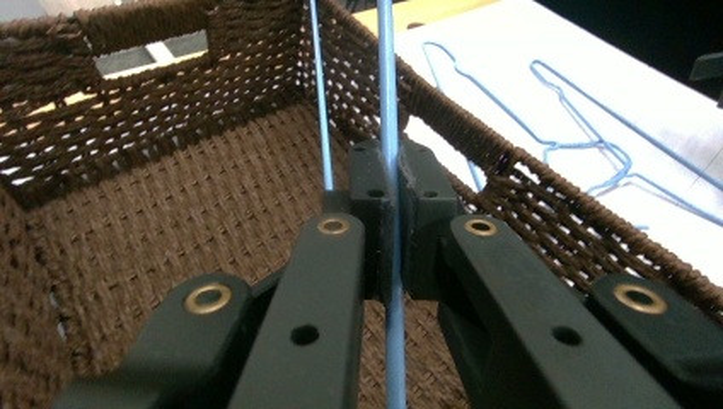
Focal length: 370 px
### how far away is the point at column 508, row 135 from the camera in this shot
Depth: 0.418 m.

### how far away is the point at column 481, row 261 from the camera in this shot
Depth: 0.069 m.

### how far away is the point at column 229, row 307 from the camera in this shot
Depth: 0.061 m.

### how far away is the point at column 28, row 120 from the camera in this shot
Depth: 0.245 m.

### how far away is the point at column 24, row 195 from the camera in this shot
Depth: 0.267 m.

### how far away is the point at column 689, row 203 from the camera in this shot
Depth: 0.394 m.

